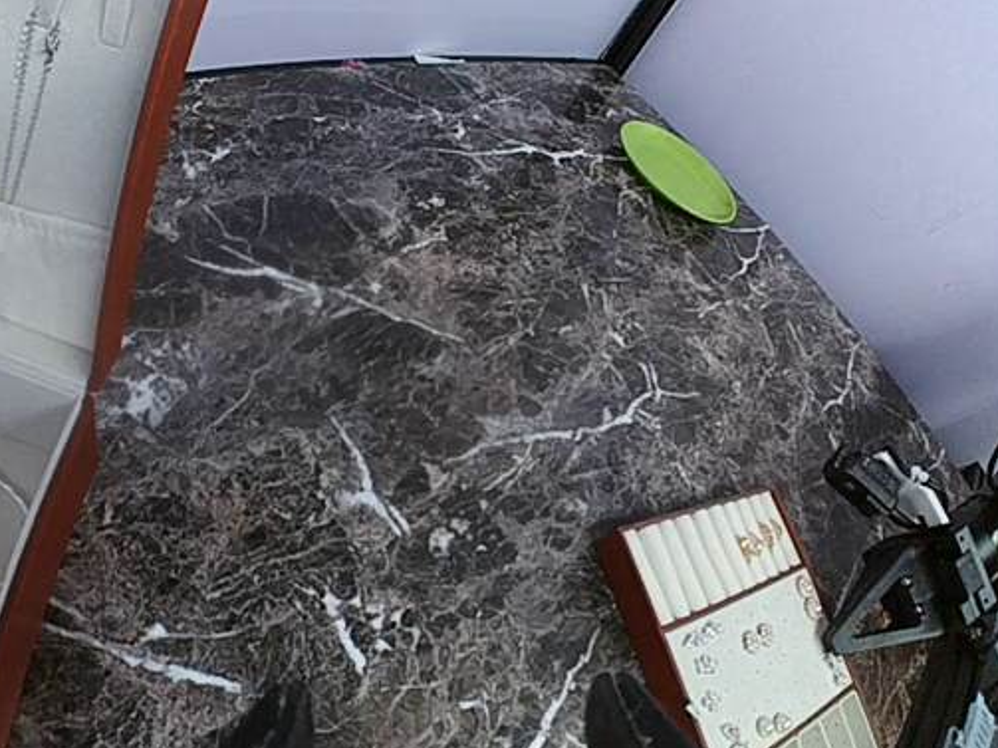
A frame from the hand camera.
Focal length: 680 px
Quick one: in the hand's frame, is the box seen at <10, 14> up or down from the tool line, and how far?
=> Shift 115 millimetres up.
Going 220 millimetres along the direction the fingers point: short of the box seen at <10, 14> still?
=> No
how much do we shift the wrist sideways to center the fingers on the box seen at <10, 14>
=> 138 millimetres to the left or so.
